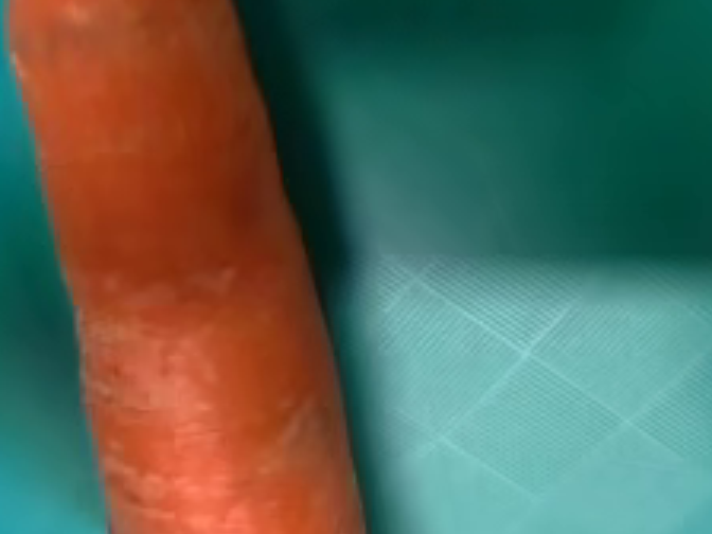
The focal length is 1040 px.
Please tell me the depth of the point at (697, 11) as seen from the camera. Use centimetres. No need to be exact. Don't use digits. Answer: Eight centimetres.
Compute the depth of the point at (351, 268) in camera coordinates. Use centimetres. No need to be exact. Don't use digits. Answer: Nine centimetres.
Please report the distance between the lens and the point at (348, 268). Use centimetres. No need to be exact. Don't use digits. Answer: Nine centimetres.
